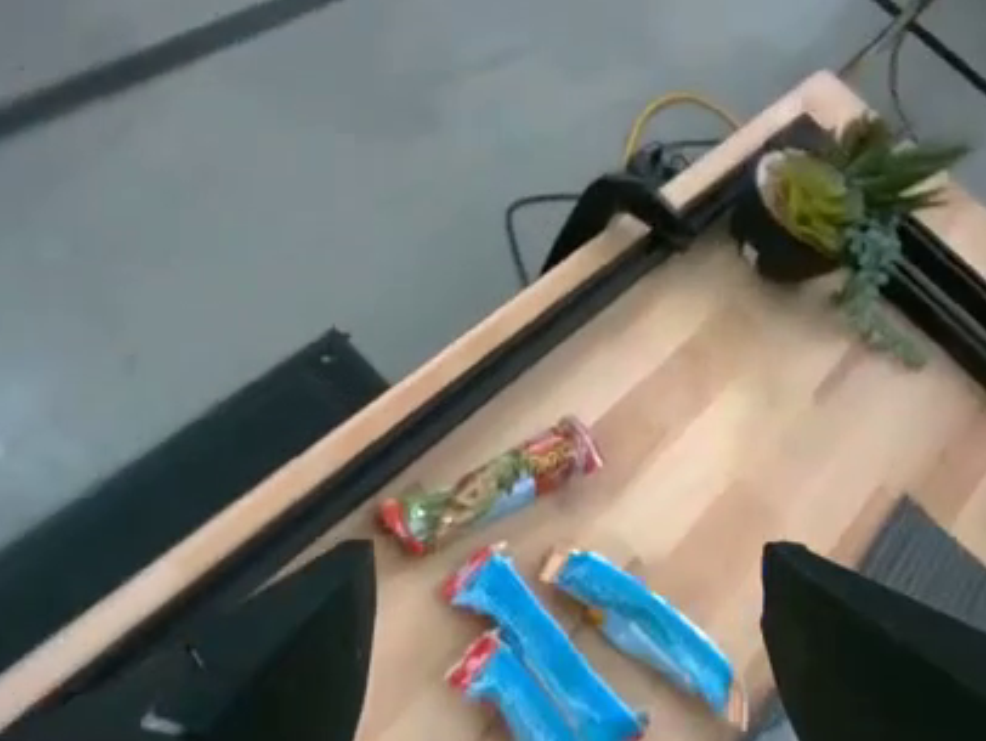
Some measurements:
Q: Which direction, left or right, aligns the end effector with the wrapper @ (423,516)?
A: Left, no doubt.
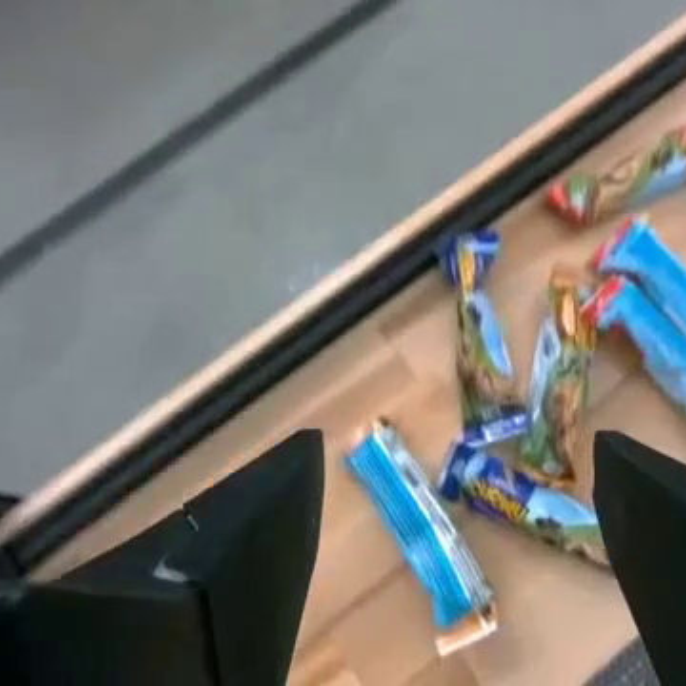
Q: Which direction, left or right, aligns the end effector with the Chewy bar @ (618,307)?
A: Right, no doubt.
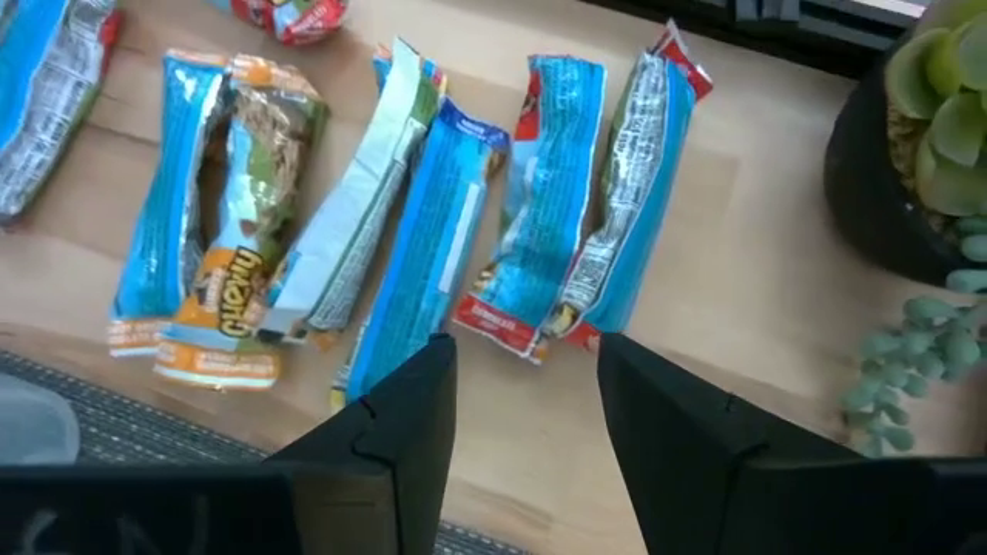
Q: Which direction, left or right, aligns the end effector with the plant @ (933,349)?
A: Right, no doubt.
